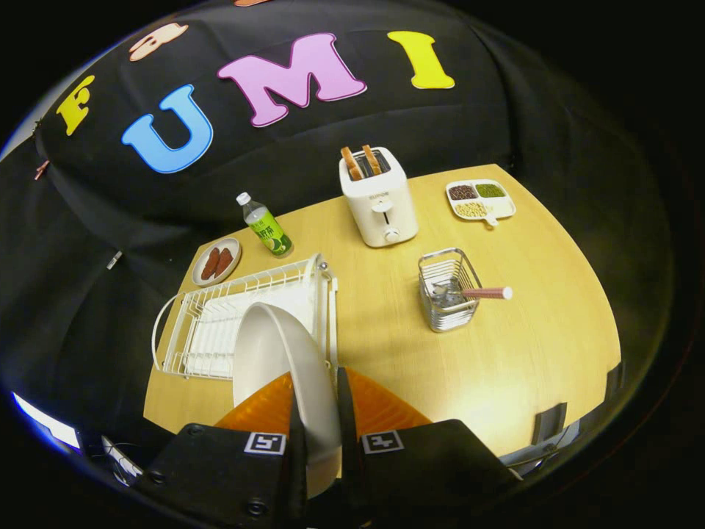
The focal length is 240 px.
| depth of point 435,130 | 63.0 cm |
| point 434,397 z distance from camera | 28.5 cm |
| viewer distance to point 178,240 | 82.0 cm |
| point 254,173 z distance from camera | 66.3 cm |
| distance between point 292,152 and point 134,337 | 103.9 cm |
| depth reading for point 466,116 | 58.9 cm |
